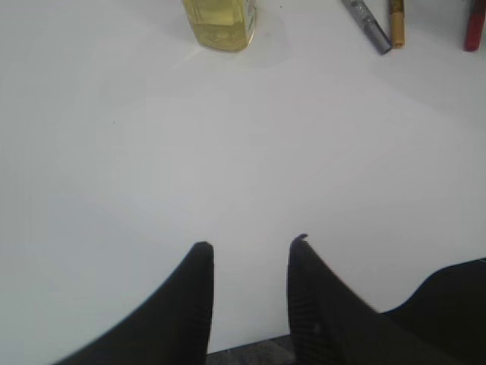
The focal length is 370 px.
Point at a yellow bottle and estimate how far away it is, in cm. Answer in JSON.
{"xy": [222, 23], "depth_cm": 35.1}
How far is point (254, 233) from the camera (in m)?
0.356
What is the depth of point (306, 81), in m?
0.379
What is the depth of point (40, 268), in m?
0.364
